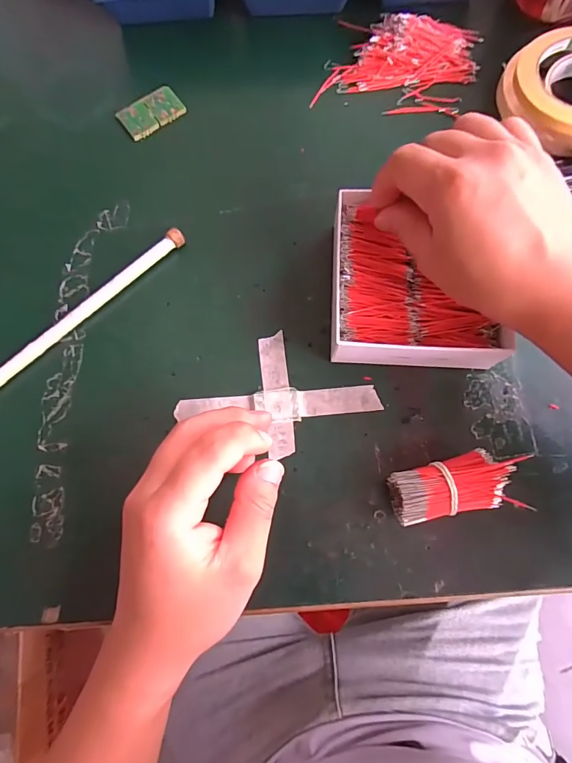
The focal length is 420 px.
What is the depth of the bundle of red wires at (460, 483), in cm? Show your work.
Endpoints: (388, 478), (532, 457)
Real size: about 9.1 cm
Size in the image = sqrt((532 - 388)^2 + (478 - 457)^2) = 146 px
Depth = focal length * real size / size in the image = 420 * 9.1 / 146 = 26.2 cm
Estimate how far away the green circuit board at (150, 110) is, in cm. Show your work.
Endpoints: (124, 129), (178, 97)
Real size: about 5.2 cm
Size in the image = sqrt((178 - 124)^2 + (129 - 97)^2) = 63 px
Depth = focal length * real size / size in the image = 420 * 5.2 / 63 = 34.7 cm
